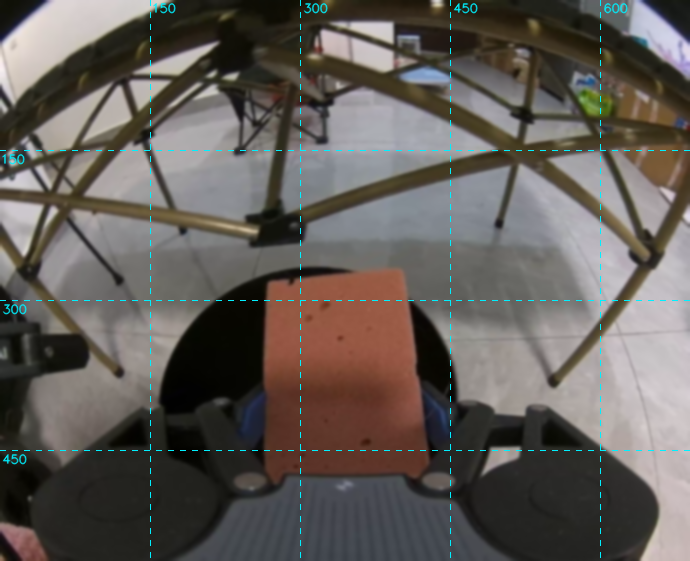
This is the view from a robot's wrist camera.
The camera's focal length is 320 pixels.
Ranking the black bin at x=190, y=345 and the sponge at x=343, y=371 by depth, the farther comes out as the black bin.
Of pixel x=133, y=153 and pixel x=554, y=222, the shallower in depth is pixel x=554, y=222.
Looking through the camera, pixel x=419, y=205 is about 76.8 cm away.
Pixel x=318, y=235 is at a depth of 71.1 cm.
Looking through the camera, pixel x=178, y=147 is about 117.2 cm away.
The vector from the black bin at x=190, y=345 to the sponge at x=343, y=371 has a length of 17.1 cm.
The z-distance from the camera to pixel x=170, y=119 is 152.6 cm.
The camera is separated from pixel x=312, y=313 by 13.6 cm.
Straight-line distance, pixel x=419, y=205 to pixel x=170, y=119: 177.1 cm.
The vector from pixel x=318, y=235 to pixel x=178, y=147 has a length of 101.7 cm.
